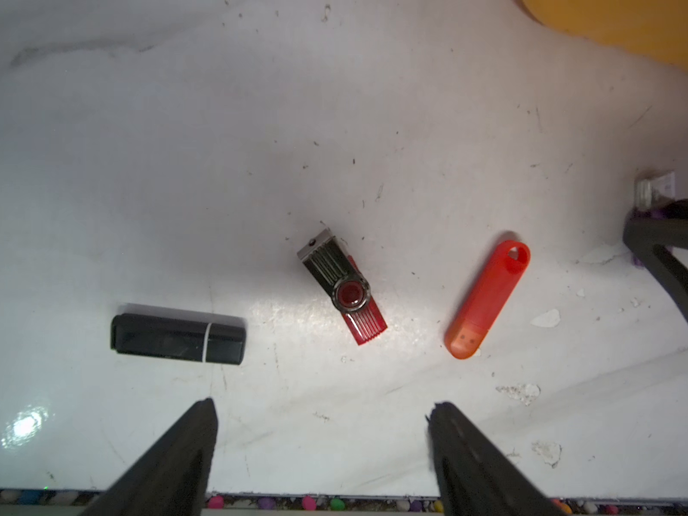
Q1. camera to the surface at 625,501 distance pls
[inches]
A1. In this image, the depth of the surface at 625,501 is roughly 9.5 inches.

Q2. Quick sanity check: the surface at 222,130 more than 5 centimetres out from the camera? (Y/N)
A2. Y.

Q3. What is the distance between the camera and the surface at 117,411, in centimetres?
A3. From the viewpoint of this photo, the surface at 117,411 is 13.7 centimetres away.

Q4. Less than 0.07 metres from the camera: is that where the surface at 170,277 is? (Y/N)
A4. N.

